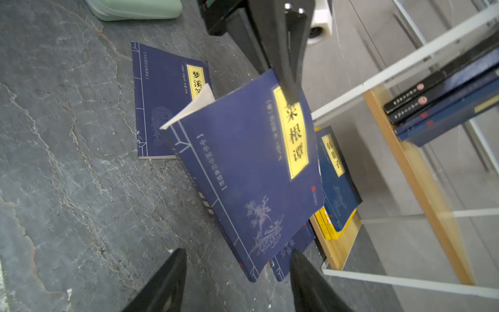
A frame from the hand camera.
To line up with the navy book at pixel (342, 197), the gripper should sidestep right.
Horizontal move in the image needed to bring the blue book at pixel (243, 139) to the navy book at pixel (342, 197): right.
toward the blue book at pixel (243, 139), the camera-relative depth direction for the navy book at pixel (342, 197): closer
